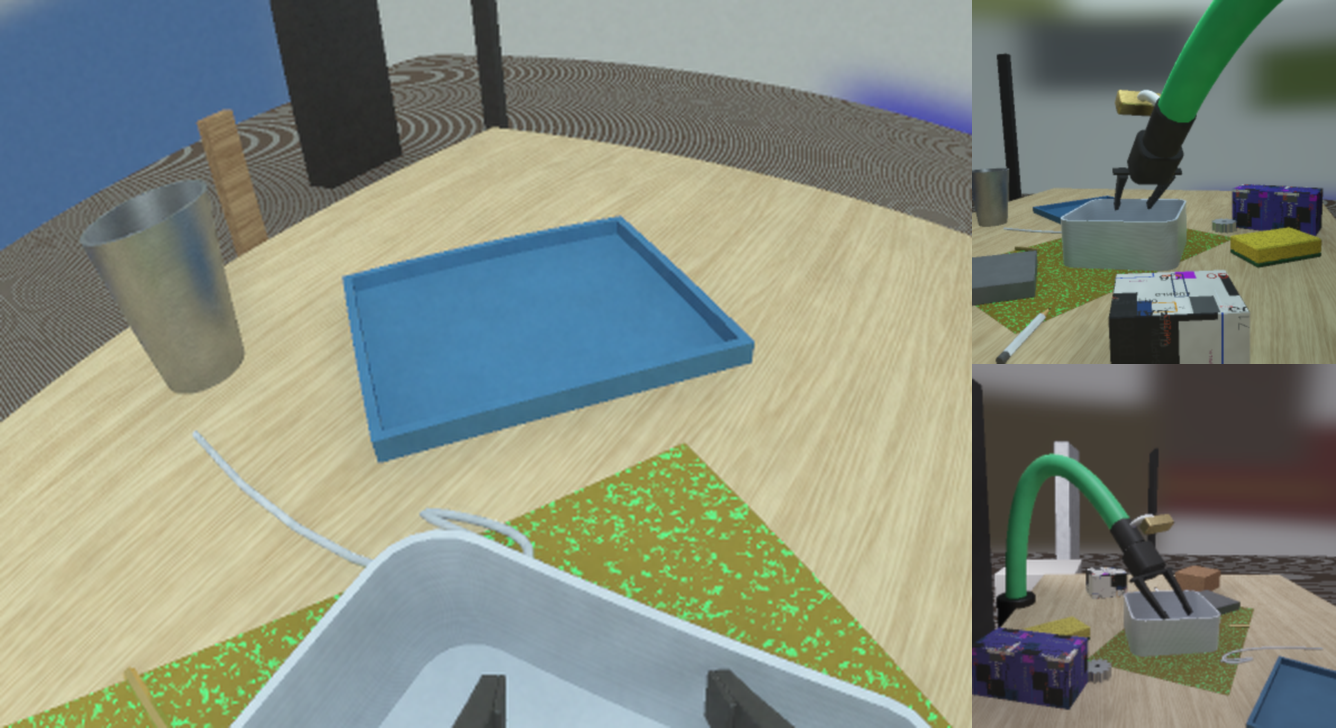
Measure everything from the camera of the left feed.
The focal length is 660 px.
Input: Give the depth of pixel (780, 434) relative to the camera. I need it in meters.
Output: 0.292 meters.
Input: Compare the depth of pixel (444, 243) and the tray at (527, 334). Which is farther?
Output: Pixel (444, 243).
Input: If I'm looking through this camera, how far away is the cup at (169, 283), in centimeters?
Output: 33.1 centimeters.
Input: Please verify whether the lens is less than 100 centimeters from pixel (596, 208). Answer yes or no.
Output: Yes.
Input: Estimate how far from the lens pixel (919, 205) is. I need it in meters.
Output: 2.259 meters.
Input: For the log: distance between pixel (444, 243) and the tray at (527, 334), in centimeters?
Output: 15.1 centimeters.
